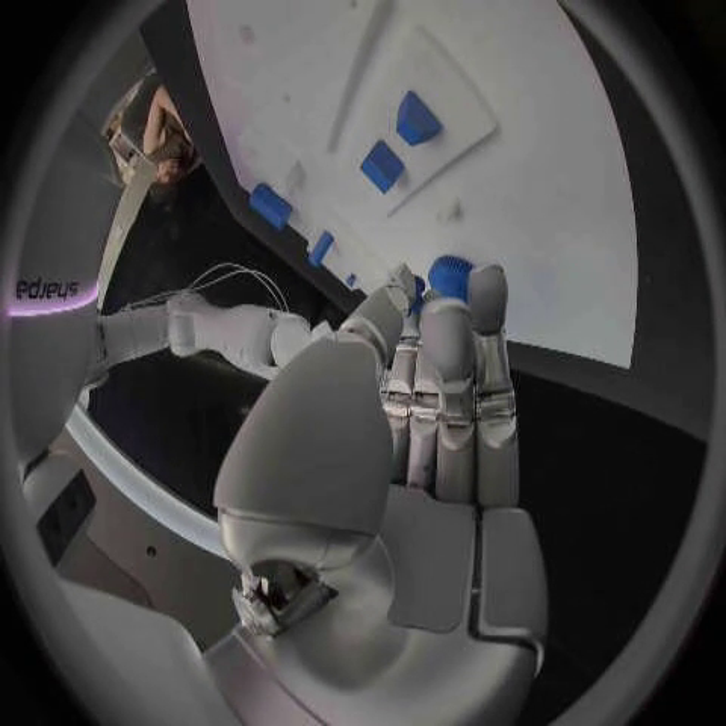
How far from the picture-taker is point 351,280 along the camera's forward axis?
305 mm

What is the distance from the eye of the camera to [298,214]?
262 mm

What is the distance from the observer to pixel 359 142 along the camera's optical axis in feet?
0.36

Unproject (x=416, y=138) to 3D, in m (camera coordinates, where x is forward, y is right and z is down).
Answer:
(0.070, 0.023, -0.082)

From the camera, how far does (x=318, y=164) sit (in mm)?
150

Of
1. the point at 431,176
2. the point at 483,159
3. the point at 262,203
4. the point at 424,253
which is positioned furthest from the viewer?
the point at 262,203

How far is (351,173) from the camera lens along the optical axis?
14.0 cm

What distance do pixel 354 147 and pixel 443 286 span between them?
0.12 meters

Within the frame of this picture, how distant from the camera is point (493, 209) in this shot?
97 millimetres

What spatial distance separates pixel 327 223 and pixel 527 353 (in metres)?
0.27

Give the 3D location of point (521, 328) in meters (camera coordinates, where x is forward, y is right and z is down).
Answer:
(0.161, 0.149, -0.026)

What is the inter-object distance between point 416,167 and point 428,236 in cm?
6.5

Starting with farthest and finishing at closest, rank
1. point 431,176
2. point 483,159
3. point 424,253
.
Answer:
point 424,253 → point 431,176 → point 483,159

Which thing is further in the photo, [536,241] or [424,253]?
[424,253]

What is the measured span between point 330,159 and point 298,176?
6.5cm

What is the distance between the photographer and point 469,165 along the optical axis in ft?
0.28

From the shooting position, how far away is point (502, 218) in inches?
3.85

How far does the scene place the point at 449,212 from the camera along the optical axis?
110mm

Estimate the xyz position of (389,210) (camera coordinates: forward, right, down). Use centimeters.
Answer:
(15.3, 2.0, -10.3)

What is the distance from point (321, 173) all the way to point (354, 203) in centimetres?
4.1

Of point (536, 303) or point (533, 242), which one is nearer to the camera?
point (533, 242)

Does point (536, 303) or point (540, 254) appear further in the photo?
point (536, 303)

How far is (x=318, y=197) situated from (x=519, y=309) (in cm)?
22.6
